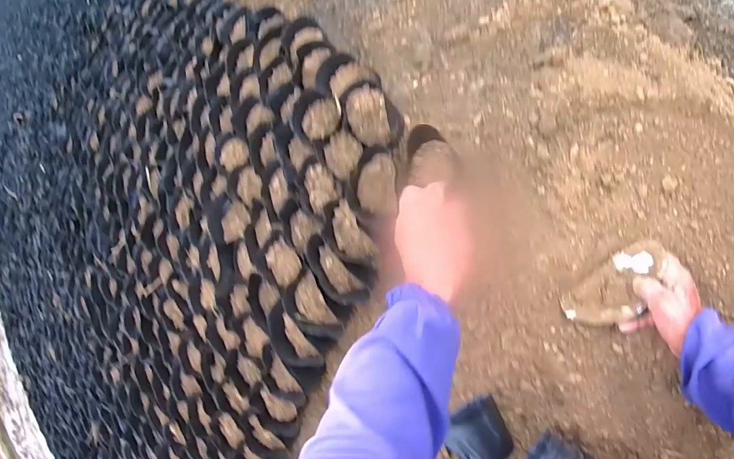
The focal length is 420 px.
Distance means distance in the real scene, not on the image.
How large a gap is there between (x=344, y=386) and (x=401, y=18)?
0.519 metres

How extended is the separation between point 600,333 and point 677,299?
0.361 ft

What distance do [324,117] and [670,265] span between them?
1.504ft

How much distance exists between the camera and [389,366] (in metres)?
0.322

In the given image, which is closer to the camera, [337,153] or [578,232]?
[578,232]

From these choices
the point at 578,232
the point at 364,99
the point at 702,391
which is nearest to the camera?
the point at 702,391

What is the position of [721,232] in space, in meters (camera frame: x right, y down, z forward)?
(0.400, -0.003, 0.352)

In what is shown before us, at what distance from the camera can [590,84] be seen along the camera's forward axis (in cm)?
42.4

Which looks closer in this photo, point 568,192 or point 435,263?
point 435,263

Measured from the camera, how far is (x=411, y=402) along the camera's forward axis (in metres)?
0.316

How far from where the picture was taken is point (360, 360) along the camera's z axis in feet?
1.115

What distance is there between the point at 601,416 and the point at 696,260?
0.223 metres

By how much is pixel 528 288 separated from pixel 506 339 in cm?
6.7

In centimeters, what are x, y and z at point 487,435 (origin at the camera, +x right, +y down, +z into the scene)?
(13.2, 24.0, 43.0)

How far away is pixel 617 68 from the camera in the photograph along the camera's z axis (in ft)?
1.356

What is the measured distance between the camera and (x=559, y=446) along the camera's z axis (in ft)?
1.296

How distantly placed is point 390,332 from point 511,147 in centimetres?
27.7

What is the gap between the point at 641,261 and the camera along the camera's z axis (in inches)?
15.39

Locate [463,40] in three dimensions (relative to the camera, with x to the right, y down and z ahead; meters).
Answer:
(0.122, -0.264, 0.531)

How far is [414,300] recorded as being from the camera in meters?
0.352

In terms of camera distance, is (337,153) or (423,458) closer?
(423,458)

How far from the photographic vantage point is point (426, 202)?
410 millimetres

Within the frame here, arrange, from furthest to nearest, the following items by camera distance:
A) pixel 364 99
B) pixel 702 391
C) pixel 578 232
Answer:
1. pixel 364 99
2. pixel 578 232
3. pixel 702 391
